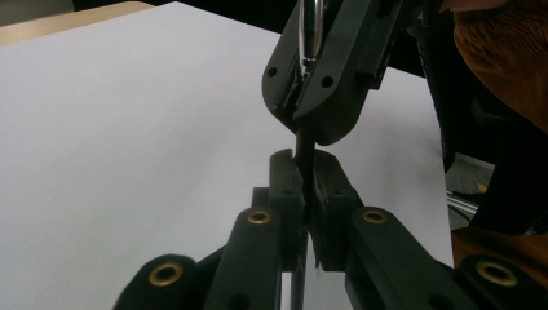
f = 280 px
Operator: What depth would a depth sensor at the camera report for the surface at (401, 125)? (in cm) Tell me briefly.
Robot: The surface at (401, 125) sits 33.6 centimetres from the camera.
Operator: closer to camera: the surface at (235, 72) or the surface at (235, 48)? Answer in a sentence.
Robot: Looking at the surface at (235, 72) and the surface at (235, 48), the camera sits closer to the surface at (235, 72).
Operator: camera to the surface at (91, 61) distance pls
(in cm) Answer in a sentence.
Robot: The distance between the camera and the surface at (91, 61) comes out to 32.5 centimetres.
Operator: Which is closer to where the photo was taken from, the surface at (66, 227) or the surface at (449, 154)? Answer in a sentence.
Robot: Between the surface at (66, 227) and the surface at (449, 154), the one more in the foreground is the surface at (66, 227).
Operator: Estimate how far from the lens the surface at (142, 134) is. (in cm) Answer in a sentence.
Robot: Seen from the camera, the surface at (142, 134) lies at a depth of 24.8 centimetres.
